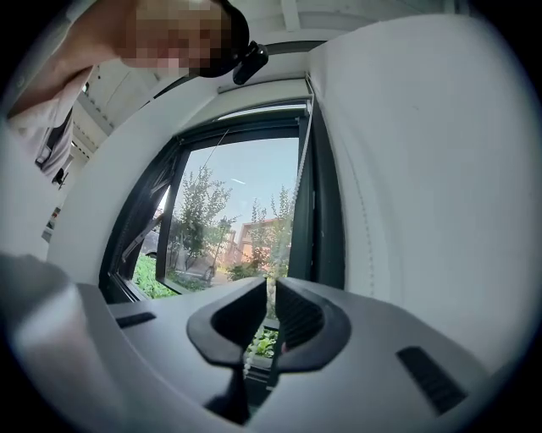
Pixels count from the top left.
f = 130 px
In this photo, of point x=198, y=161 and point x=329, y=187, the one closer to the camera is point x=329, y=187.
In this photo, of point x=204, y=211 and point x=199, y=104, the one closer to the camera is point x=204, y=211.
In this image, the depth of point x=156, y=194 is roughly 20 inches.
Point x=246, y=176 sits 20 inches from the camera.
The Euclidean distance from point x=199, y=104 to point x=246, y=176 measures 29 inches.
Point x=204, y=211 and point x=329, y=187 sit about 20 inches from each other.
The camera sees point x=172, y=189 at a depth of 23 inches.
